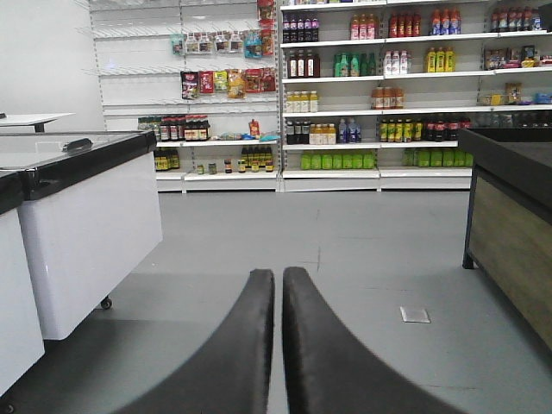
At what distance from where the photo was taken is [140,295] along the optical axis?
2.134m

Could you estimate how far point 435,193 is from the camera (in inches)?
143.70

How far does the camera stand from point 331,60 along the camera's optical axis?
3.896 meters

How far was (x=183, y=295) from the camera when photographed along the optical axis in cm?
211.7

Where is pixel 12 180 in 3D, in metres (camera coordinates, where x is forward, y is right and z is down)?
(1.041, -0.631, -0.030)

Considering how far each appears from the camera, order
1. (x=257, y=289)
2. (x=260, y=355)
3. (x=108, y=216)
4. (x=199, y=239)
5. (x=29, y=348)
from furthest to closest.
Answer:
(x=199, y=239) → (x=108, y=216) → (x=29, y=348) → (x=257, y=289) → (x=260, y=355)

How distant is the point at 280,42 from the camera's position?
390.3cm

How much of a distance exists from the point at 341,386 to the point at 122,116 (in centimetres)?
450.6

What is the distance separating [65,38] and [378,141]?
3.073 metres

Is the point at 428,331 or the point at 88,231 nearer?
the point at 88,231

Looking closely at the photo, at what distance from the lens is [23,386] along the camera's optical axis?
60.08 inches

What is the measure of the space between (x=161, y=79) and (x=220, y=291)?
2.655 metres

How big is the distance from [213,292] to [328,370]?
7.019 ft

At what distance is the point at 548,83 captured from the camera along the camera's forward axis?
374.8cm

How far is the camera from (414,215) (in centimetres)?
314.5

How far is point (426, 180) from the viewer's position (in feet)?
12.198

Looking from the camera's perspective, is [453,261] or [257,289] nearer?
[257,289]

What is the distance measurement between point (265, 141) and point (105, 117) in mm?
1665

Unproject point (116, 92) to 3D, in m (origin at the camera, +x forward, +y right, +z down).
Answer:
(4.195, -1.533, -0.984)

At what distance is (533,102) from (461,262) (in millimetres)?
2172

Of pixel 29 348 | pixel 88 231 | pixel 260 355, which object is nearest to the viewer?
pixel 260 355

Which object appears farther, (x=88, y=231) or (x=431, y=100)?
(x=431, y=100)

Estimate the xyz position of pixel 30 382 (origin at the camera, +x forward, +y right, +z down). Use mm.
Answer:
(1549, -876, 683)
